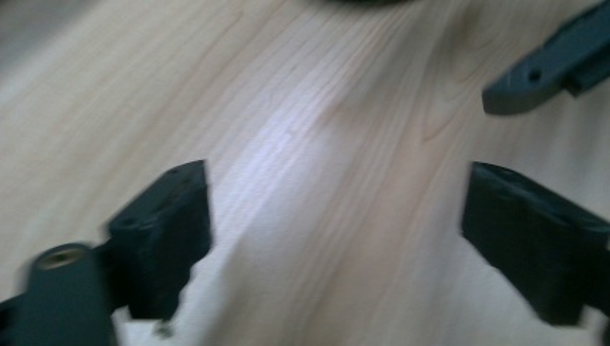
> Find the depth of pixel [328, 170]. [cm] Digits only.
15.1
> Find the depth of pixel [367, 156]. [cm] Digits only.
15.5
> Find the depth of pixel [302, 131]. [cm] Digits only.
15.8
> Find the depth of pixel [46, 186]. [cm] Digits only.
13.7
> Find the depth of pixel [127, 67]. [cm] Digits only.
16.4
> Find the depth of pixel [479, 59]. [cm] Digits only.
18.6
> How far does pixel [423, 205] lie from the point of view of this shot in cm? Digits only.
14.8
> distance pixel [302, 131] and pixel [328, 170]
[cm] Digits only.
2.4
